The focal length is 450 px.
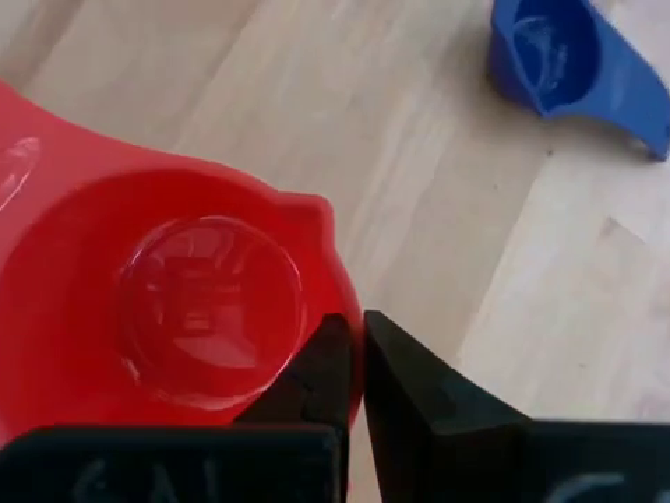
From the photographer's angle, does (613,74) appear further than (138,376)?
Yes

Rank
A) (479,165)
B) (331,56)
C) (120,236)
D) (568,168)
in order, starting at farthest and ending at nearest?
(568,168), (479,165), (331,56), (120,236)

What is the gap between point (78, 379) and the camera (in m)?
0.110

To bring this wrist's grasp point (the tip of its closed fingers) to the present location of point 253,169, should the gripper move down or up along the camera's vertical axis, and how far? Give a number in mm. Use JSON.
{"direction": "up", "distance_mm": 48}

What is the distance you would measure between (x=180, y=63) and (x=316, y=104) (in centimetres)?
5.0

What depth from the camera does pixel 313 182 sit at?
0.548 ft

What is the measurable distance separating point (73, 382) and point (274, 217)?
0.067 metres

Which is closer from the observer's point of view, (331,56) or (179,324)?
(179,324)

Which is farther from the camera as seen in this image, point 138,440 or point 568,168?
point 568,168

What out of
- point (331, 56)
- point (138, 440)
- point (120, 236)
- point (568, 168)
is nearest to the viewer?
point (138, 440)

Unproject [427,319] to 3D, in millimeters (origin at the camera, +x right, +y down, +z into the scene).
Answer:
(37, 27, 186)

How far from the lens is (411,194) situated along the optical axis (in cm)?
18.3

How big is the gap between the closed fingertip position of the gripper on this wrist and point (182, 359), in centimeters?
5.0

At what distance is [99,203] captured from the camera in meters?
0.109

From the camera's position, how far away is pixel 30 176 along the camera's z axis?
0.106 meters

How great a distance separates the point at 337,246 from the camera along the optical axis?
0.560 feet

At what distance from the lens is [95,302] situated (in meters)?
0.117

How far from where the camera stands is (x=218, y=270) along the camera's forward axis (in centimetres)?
12.6

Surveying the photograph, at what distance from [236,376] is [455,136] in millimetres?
133

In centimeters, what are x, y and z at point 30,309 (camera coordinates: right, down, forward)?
(-7.5, 1.4, 10.5)

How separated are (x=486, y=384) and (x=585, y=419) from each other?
6.3cm

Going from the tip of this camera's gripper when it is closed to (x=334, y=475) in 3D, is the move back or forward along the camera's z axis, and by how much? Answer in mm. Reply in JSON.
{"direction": "back", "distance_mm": 74}

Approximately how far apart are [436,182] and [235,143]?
0.084 m

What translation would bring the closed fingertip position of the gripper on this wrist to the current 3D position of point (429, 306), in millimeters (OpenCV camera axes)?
(35, 4, 77)

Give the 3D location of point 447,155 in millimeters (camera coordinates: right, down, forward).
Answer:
(46, -40, 191)

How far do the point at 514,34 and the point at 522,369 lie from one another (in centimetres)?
14.2

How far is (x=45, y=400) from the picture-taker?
10.2 cm
